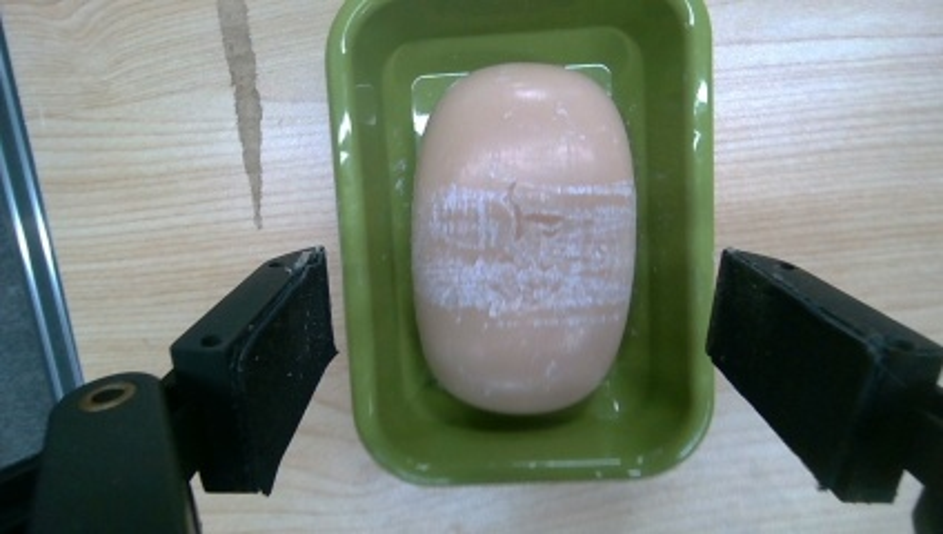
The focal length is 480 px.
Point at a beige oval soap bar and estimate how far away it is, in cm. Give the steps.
Location: (525, 183)
Opposite edges: (523, 65), (523, 412)
Size in pixels = 412 − 65 = 347 px
Actual size ≈ 9.0 cm
Depth = focal length × actual size ÷ size in pixels = 480 × 9.0 ÷ 347 = 12.4 cm
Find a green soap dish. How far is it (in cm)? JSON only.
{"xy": [408, 45], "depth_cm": 13.5}
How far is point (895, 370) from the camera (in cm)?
6.4
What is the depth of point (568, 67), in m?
0.139
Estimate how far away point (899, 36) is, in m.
0.145
